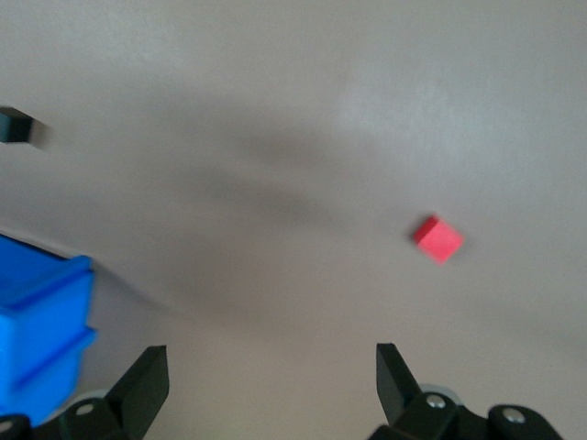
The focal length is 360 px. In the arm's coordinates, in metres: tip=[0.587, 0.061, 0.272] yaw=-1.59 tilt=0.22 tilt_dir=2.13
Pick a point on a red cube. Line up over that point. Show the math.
Red cube: pixel (437, 238)
Going straight down, the gripper lands at: (327, 218)
Error right in the picture ~ 0.121 m
Error up in the picture ~ -0.014 m
Picture right, in the arm's axes = (cos(yaw), sin(yaw)) = (cos(-1.59), sin(-1.59)) = (-0.019, -1.000)
Picture up, in the arm's axes = (-sin(yaw), cos(yaw)) = (1.000, -0.019)
Move = error right * picture right + error up * picture up = 0.121 * (-0.019, -1.000) + (-0.014) * (1.000, -0.019) = (-0.016, -0.121) m
Target = tip + move = (0.587, 0.061) + (-0.016, -0.121) = (0.571, -0.060) m
Length of the move = sqrt((-0.016)**2 + (-0.121)**2) = 0.122 m
Already lined up (within 0.02 m)? 0.122 >= 0.02, so no
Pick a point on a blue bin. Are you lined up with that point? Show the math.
Blue bin: pixel (46, 288)
Going straight down, the gripper lands at: (327, 218)
Error right in the picture ~ -0.335 m
Error up in the picture ~ -0.080 m
Picture right, in the arm's axes = (cos(yaw), sin(yaw)) = (cos(-1.59), sin(-1.59)) = (-0.019, -1.000)
Picture up, in the arm's axes = (-sin(yaw), cos(yaw)) = (1.000, -0.019)
Move = error right * picture right + error up * picture up = -0.335 * (-0.019, -1.000) + (-0.080) * (1.000, -0.019) = (-0.074, 0.337) m
Target = tip + move = (0.587, 0.061) + (-0.074, 0.337) = (0.513, 0.398) m
Length of the move = sqrt((-0.074)**2 + 0.337**2) = 0.345 m
Lined up (within 0.02 m)? 0.345 >= 0.02, so no
